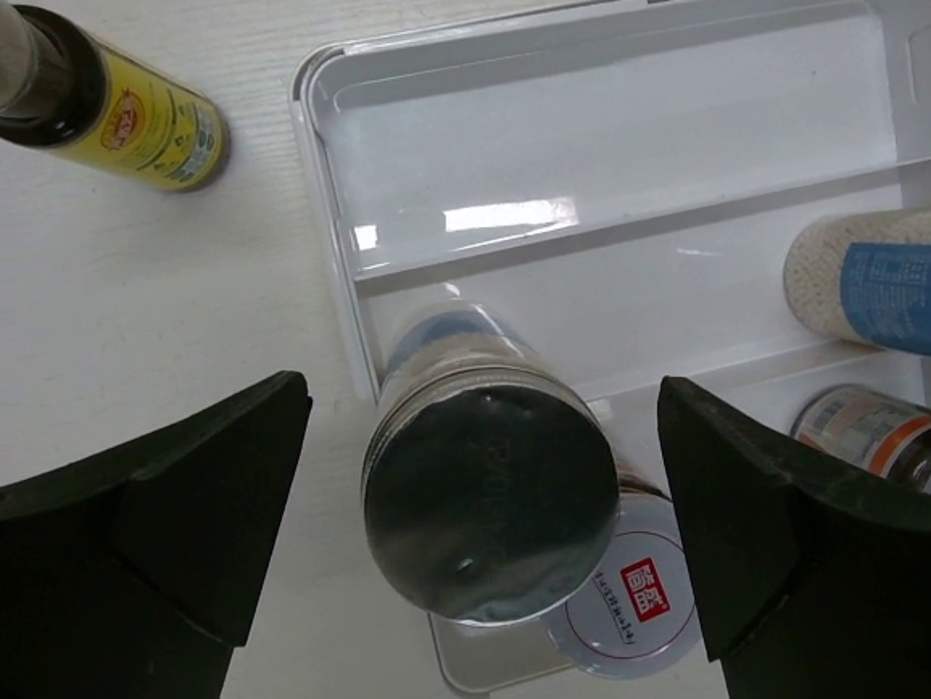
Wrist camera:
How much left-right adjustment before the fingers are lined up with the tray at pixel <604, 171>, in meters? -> right 0.050 m
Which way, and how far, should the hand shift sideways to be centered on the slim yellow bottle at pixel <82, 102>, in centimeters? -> left 10.6 cm
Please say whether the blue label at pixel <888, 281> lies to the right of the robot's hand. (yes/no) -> yes
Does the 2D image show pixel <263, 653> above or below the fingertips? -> below
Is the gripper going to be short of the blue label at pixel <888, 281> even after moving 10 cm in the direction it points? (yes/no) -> no
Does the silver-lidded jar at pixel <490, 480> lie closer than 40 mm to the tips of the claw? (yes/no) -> yes
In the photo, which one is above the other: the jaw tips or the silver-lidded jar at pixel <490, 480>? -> the jaw tips
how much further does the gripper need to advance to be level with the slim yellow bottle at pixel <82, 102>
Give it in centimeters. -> roughly 6.6 cm
